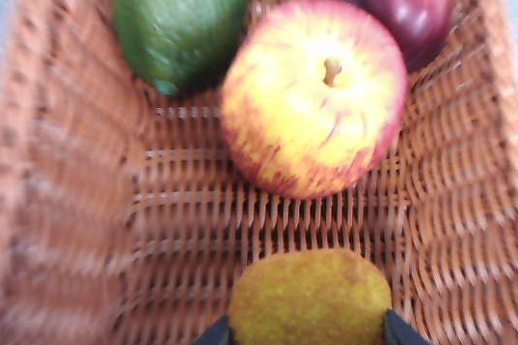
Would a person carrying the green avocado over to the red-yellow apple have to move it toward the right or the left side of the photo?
right
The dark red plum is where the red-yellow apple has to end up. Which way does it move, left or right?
right
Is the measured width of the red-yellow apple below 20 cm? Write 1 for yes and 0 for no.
1
